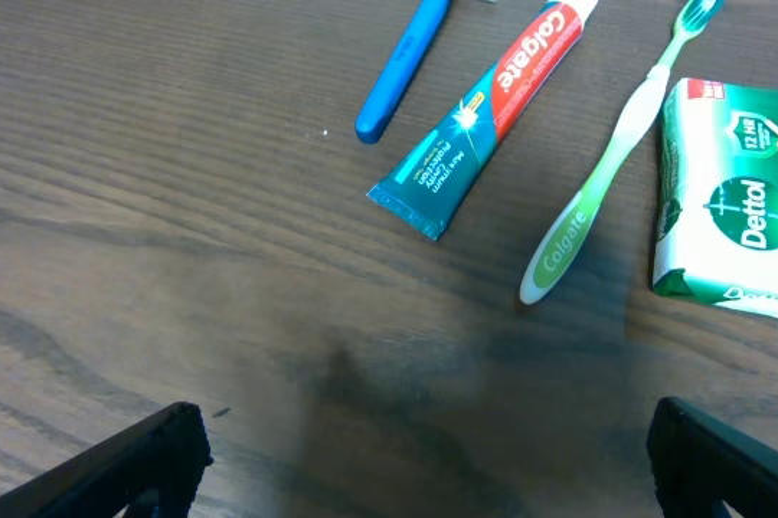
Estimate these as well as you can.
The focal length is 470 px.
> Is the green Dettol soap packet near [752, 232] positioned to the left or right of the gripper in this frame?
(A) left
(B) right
(B) right
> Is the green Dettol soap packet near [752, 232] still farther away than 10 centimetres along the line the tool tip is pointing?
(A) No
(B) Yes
(A) No
